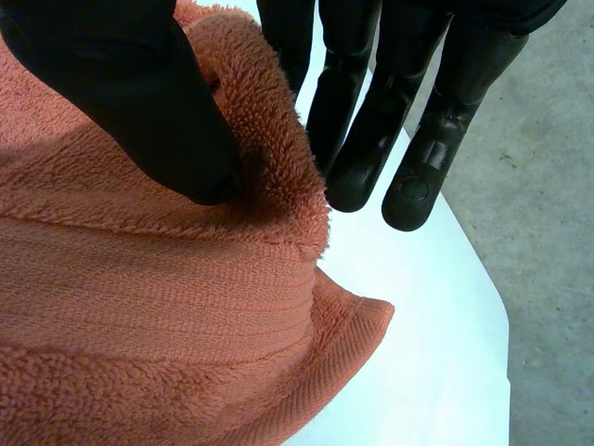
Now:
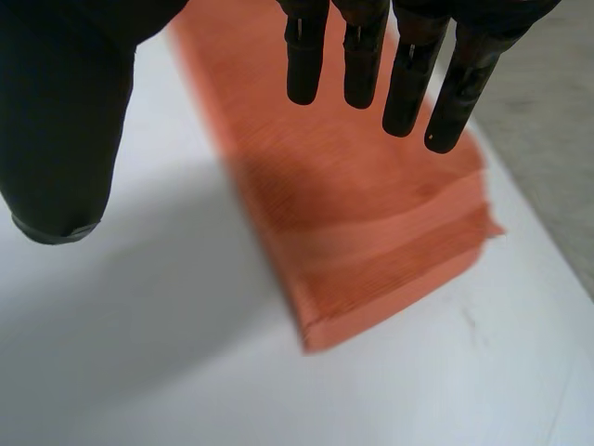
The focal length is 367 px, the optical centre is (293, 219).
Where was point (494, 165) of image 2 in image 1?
hidden
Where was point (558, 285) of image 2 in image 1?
[443, 242]
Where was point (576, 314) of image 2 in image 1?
[458, 267]
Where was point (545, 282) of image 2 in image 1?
[431, 242]
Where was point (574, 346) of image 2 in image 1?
[455, 301]
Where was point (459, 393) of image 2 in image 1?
[342, 407]
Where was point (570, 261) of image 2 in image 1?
[454, 213]
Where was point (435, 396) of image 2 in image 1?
[314, 423]
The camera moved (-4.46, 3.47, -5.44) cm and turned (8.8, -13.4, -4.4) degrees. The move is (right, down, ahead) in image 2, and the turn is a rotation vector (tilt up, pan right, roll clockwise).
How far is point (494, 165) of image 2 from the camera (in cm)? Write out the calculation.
Match in image 1: hidden, so can't triangulate
Depth ~ 55.8 cm
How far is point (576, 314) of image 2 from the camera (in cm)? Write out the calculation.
Match in image 1: (458, 267)
Lens distortion: small
Without the rotation = (458, 267) rotated by (-8.8, 13.4, 4.4) degrees = (578, 357)
Parallax in y = 357 - 314 = 43 px
Pixels from centre = 357 - 219 = 138 px
Depth = (focal length * move down - pixels from centre * move ahead) / parallax = (367 * 3.47 - 138 * (-5.44)) / 43 = (1273.49 - (-750.72)) / 43 = 2024.21 / 43 = 47.1 cm
